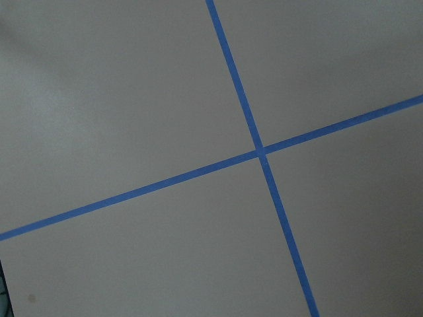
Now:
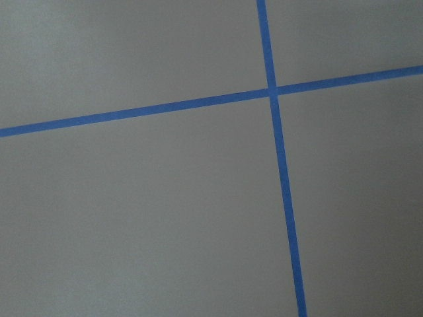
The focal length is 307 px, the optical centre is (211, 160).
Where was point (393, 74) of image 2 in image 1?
[367, 118]
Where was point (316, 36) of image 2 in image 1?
[290, 97]
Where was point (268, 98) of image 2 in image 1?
[257, 158]
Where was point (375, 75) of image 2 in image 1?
[350, 122]
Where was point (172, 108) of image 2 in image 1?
[176, 181]
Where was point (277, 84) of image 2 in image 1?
[264, 145]
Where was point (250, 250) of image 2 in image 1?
[267, 300]
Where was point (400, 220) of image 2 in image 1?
[403, 251]
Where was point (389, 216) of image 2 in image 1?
[392, 248]
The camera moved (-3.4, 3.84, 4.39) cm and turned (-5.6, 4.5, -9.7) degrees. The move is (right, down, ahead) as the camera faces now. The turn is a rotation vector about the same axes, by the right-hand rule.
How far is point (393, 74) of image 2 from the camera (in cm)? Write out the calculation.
Match in image 1: (367, 118)
Lens distortion: small
With the camera's turn undone = (367, 118) rotated by (5.6, -4.5, 9.7) degrees = (347, 114)
Disparity in x = 347 − 393 = -46 px
Pixels from centre = 347 − 211 = 136 px
Depth = (focal length × move right − pixels from centre × move ahead) / disparity = (307 × (-3.4) − 136 × 4.39) / (-46) = (-1043.8 − 597.04) / (-46) = -1640.84 / (-46) = 35.7 cm
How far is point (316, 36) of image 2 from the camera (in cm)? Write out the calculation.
Match in image 1: (290, 97)
Lens distortion: small
With the camera's turn undone = (290, 97) rotated by (5.6, -4.5, 9.7) degrees = (278, 79)
Disparity in y = 79 − 36 = 43 px
Pixels from centre = 79 − 160 = -81 px
Depth = (focal length × move down − pixels from centre × move ahead) / disparity = (307 × 3.84 − (-81) × 4.39) / 43 = (1178.88 − (-355.59)) / 43 = 1534.47 / 43 = 35.7 cm
